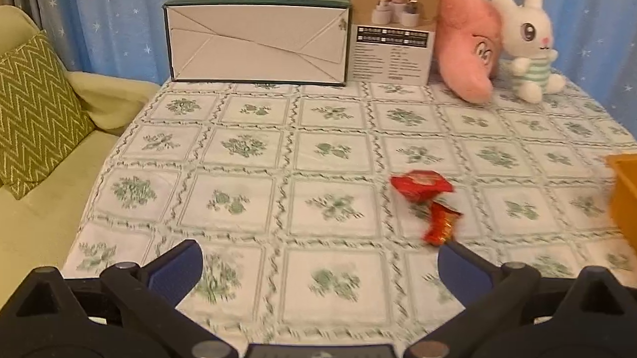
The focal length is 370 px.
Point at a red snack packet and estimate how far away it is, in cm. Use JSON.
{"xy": [418, 185], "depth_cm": 33.5}
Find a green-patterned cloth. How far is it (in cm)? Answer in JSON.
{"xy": [18, 102], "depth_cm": 77.5}
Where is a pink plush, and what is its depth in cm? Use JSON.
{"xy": [468, 46], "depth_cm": 54.8}
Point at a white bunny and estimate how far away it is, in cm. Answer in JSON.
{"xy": [526, 23], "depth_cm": 50.9}
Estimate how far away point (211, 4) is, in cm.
49.4
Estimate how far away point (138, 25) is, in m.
0.991
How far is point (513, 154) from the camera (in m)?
0.438
